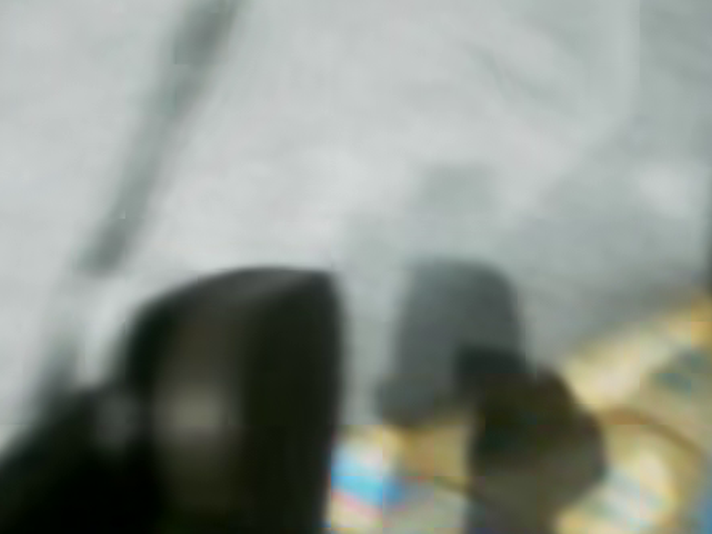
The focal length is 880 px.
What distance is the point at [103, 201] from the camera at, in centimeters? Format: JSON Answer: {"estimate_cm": 20.9}
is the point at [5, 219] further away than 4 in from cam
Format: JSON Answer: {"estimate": true}
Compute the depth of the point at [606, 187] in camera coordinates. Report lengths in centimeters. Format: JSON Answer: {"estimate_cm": 17.6}
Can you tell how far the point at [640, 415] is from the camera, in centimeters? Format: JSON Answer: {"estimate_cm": 16.1}
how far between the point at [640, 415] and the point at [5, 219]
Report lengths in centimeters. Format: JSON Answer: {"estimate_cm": 14.4}
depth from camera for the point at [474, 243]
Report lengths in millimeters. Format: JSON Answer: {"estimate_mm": 181}
